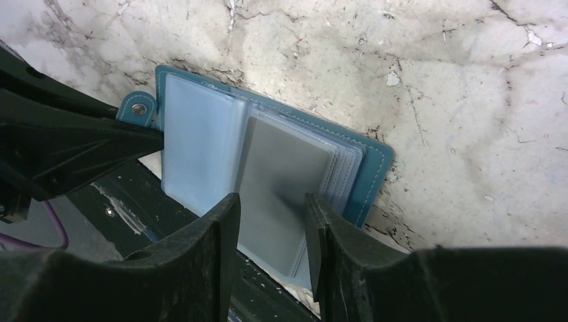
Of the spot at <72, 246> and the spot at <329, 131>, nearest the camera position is the spot at <329, 131>.
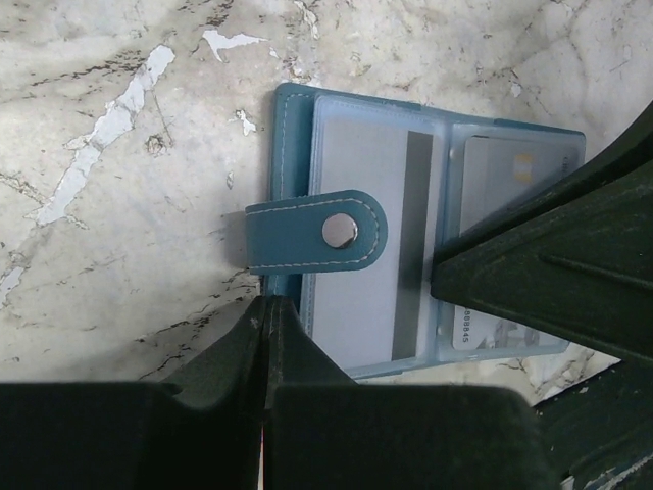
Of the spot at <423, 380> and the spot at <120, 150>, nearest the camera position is the spot at <120, 150>.
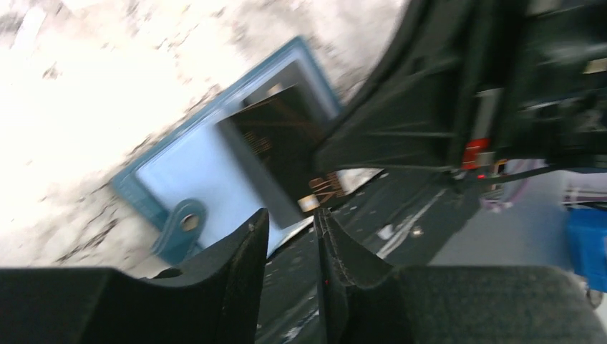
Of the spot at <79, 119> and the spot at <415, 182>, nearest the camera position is the spot at <79, 119>.
